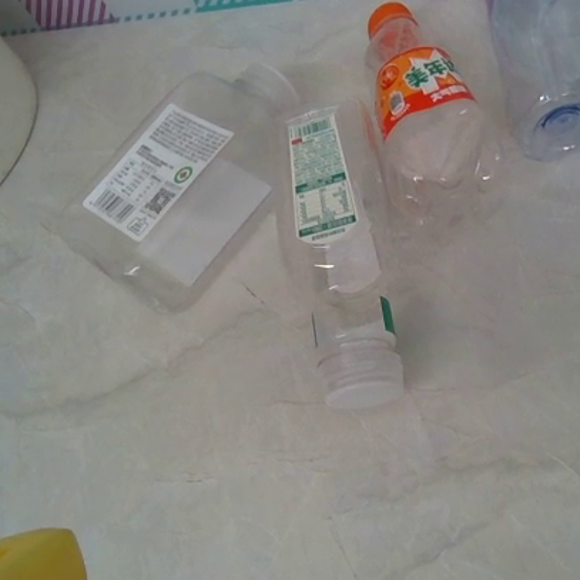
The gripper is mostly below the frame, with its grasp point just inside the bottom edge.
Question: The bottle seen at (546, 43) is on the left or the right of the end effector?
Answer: Right.

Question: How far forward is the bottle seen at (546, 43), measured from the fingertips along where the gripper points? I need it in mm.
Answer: Roughly 269 millimetres.

